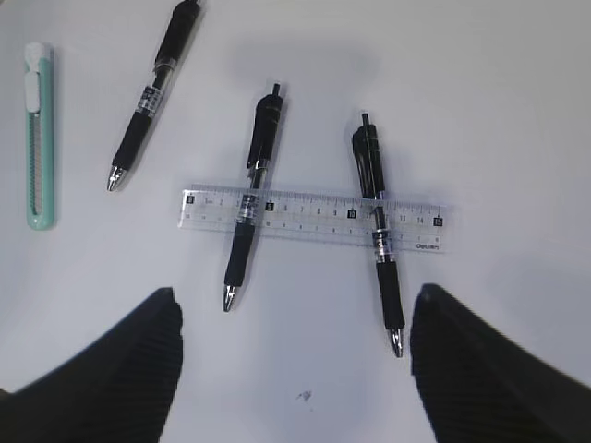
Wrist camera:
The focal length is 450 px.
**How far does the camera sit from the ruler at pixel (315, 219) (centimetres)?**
27.2 centimetres

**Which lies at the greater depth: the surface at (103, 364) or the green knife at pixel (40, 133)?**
The green knife at pixel (40, 133)

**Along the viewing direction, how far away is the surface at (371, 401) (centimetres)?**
26.1 centimetres

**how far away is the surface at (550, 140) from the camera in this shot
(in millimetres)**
276 millimetres

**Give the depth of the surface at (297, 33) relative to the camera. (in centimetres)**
30.6 centimetres

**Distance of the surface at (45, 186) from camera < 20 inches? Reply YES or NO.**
YES

